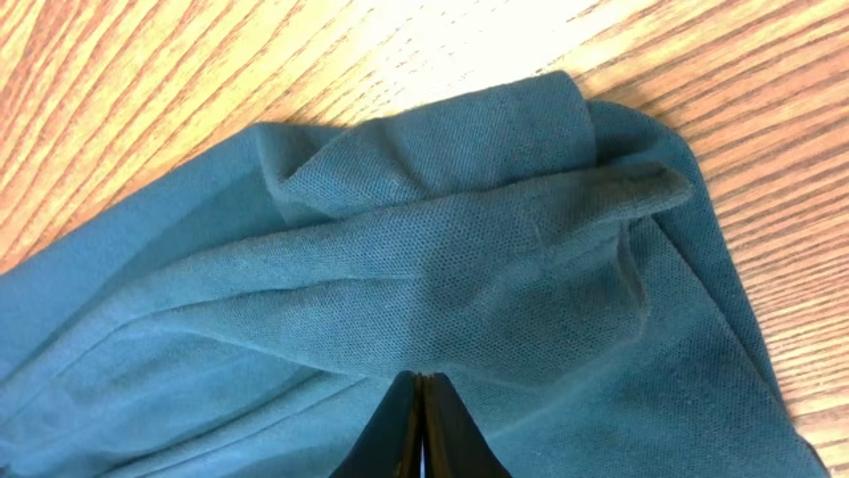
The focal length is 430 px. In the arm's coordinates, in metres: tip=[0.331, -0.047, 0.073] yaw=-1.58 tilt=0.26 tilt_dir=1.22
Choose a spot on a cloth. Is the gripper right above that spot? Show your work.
Cloth: pixel (472, 239)
Going straight down, the gripper lands at: (452, 310)
Error right in the image ~ 0.005 m
Error up in the image ~ 0.021 m
Image right, in the arm's axes = (cos(yaw), sin(yaw)) = (cos(-1.58), sin(-1.58)) = (-0.009, -1.000)
Image up, in the arm's axes = (-sin(yaw), cos(yaw)) = (1.000, -0.009)
Move = error right * image right + error up * image up = 0.005 * (-0.009, -1.000) + 0.021 * (1.000, -0.009) = (0.021, -0.005) m
Goal = tip + move = (0.331, -0.047) + (0.021, -0.005) = (0.352, -0.052) m
Distance to move = sqrt(0.021**2 + (-0.005)**2) = 0.022 m
Lined up (within 0.02 m)? 0.022 >= 0.02, so no
